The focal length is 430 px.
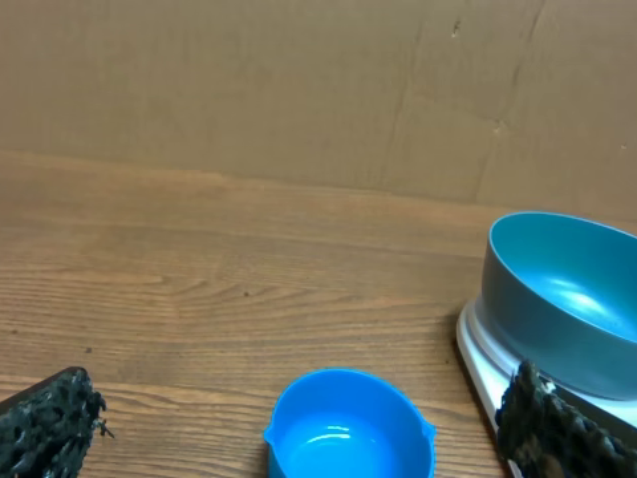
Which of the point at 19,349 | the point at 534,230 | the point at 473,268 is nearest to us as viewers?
the point at 19,349

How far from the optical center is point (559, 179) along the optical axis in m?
0.646

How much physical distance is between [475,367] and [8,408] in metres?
0.309

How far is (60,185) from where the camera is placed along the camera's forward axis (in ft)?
1.628

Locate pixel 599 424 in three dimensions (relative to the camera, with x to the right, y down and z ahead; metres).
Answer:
(0.046, 0.031, 0.071)

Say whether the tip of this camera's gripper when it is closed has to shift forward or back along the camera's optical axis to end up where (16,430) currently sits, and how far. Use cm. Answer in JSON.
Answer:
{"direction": "back", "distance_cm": 2.5}

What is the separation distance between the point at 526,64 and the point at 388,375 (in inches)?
17.95

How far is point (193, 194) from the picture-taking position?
0.529 m

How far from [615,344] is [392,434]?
0.136 metres

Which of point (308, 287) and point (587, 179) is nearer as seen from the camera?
point (308, 287)

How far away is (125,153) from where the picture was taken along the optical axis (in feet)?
1.892

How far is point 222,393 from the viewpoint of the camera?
0.287m

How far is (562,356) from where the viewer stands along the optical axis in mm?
271

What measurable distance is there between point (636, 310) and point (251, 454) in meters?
0.320

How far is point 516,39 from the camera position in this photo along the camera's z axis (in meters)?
0.544

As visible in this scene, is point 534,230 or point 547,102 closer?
point 534,230

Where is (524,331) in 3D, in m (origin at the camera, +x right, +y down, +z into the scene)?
(0.136, 0.061, 0.286)

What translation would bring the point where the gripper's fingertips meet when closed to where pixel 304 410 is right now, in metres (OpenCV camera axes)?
(-0.005, 0.069, 0.162)

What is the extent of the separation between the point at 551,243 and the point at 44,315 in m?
0.420

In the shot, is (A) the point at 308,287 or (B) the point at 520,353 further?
(A) the point at 308,287

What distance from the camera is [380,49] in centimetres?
53.8

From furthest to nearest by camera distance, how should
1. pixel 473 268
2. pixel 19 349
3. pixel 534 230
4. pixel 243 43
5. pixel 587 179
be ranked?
pixel 587 179 → pixel 243 43 → pixel 473 268 → pixel 534 230 → pixel 19 349

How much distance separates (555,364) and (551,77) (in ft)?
1.447

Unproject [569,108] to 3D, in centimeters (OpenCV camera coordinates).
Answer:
(34.3, -17.8, 59.3)

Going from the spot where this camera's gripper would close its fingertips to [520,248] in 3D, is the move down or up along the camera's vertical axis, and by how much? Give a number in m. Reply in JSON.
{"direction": "up", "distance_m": 0.025}

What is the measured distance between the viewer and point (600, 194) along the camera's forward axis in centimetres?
66.4

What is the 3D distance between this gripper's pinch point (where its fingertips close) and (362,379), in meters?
0.171
